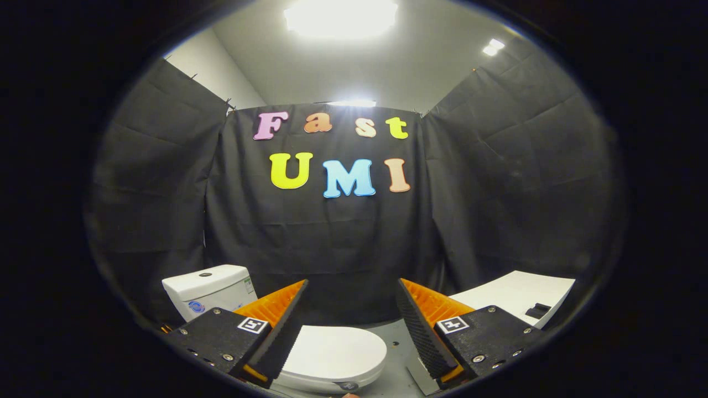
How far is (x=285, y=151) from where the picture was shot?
1.266 meters

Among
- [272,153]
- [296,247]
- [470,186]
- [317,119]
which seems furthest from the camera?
[317,119]

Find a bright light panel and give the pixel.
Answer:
[340,16]

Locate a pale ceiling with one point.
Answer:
(420, 66)

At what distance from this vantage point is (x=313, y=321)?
0.944 m

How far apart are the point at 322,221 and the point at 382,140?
90.5 centimetres

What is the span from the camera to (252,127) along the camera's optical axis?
1.256m

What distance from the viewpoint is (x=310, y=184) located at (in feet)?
3.931

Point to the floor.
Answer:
[395, 353]

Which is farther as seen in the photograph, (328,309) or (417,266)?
(417,266)

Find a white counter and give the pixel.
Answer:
(515, 292)

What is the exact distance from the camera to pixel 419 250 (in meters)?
1.157

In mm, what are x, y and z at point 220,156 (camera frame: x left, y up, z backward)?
(1090, 453, -1070)

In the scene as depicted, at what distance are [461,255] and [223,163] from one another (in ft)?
5.835

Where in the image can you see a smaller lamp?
(495, 45)

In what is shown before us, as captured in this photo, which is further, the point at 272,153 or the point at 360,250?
the point at 272,153

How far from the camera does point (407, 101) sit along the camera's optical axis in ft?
9.289

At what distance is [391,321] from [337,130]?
1.743 m

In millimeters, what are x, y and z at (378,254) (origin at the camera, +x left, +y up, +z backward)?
(-120, -347, -1121)

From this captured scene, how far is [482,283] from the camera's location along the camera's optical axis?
2.390 ft

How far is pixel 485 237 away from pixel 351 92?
3337 millimetres

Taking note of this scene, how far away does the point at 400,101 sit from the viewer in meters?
2.862
